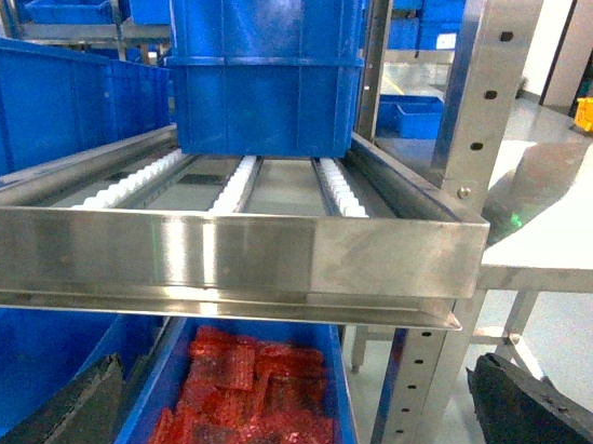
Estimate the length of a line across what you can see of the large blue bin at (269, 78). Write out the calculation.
Real size ≈ 32.3 cm
Edge pixels: (174, 78), (358, 78)
Apparent size = 358 − 174 = 184 px
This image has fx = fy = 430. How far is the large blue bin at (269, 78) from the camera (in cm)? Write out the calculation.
Depth = focal length × real size ÷ apparent size = 430 × 32.3 ÷ 184 = 75.5 cm
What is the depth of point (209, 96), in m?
0.784
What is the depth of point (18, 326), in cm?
107.5
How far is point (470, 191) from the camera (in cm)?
45.8
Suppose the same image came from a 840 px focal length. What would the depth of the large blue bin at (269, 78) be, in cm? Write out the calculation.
Depth = focal length × real size ÷ apparent size = 840 × 32.3 ÷ 184 = 147.5 cm
